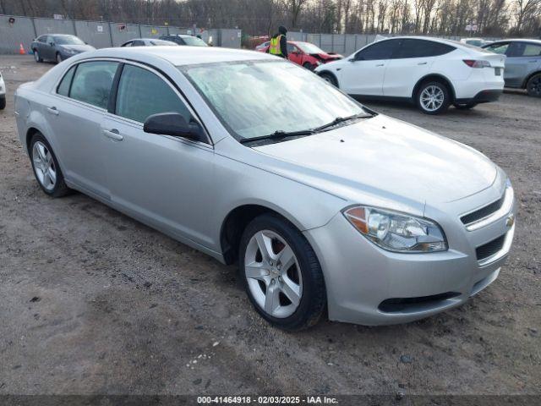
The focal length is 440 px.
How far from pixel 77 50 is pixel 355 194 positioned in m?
21.5

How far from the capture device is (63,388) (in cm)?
232

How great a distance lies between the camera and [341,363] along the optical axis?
8.21ft

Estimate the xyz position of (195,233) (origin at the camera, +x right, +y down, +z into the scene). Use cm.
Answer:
(-55, 22, 319)

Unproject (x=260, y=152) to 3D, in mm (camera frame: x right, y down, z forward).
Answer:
(-61, -317, 2746)

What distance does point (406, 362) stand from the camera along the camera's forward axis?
2504 mm

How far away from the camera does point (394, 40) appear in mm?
10281

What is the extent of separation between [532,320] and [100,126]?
3617mm

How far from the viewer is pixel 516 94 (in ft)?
45.9

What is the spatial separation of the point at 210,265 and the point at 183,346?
39.6 inches

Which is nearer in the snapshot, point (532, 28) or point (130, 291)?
point (130, 291)

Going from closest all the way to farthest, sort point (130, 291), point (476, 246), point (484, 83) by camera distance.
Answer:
point (476, 246), point (130, 291), point (484, 83)

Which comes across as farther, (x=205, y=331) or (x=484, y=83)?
(x=484, y=83)

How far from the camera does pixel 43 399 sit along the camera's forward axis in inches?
88.6

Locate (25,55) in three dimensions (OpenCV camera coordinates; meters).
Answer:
(-16.83, -10.14, 29.94)

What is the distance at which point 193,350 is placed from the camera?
2.59 metres

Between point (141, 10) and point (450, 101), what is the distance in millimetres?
57377

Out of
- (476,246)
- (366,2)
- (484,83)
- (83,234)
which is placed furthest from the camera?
(366,2)

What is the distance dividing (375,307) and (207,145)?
1.50 meters

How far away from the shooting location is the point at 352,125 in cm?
344

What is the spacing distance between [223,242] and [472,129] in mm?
7119

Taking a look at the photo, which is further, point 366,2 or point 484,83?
point 366,2

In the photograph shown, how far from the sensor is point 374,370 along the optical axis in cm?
245
